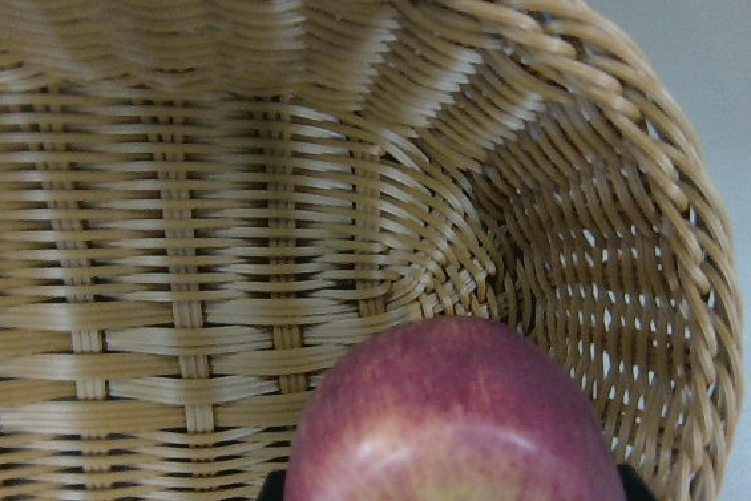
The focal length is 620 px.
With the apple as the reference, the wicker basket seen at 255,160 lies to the left in the picture.
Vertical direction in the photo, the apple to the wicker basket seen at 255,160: up.
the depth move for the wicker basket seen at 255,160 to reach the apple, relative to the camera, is closer
